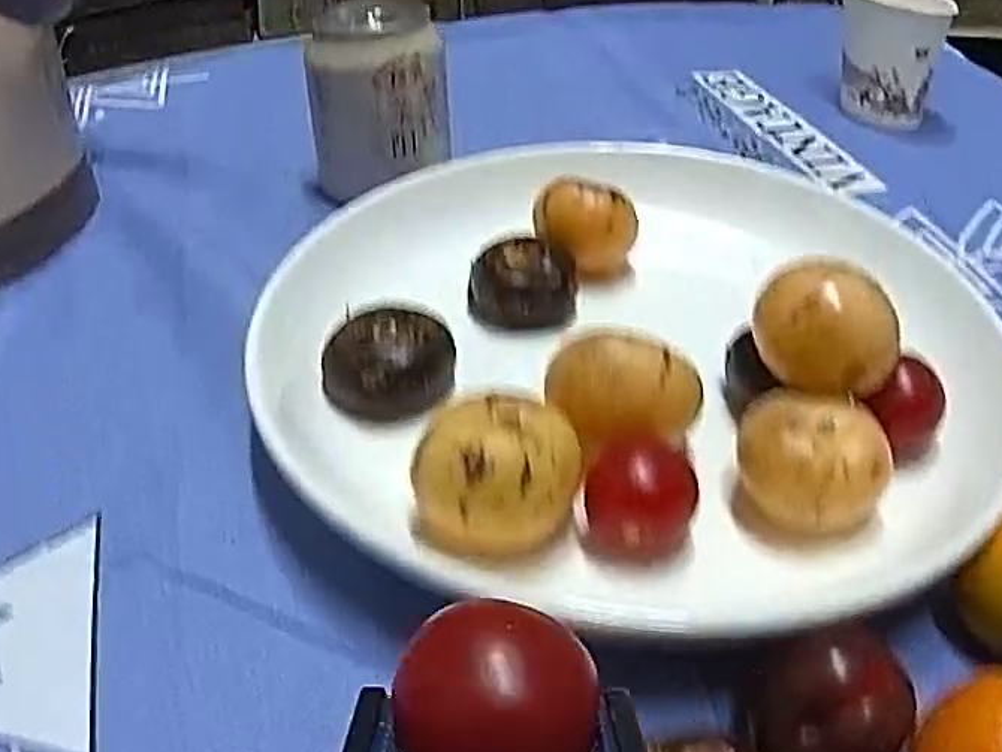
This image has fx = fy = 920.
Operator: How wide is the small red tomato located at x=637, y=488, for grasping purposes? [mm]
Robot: 31 mm.
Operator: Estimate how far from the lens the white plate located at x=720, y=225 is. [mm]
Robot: 374 mm.
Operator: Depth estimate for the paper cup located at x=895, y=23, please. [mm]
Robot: 446 mm.
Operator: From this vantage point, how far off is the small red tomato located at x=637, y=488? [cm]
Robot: 23.9 cm.
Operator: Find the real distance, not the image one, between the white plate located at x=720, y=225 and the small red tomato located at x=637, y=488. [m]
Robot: 0.184 m.
